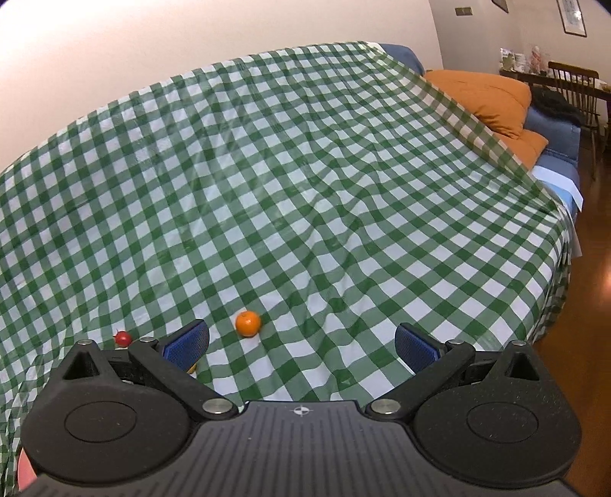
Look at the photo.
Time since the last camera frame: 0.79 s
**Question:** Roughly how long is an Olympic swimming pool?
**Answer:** 50 metres

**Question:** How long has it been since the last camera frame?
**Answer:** 0.79 s

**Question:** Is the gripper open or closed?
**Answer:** Open

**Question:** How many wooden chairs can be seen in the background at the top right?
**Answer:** One

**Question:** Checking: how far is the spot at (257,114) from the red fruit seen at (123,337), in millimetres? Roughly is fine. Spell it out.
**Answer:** Five hundred ninety millimetres

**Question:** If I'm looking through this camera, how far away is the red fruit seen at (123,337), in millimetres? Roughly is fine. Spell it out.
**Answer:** Four hundred thirty-eight millimetres

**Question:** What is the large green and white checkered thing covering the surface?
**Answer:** A cloth

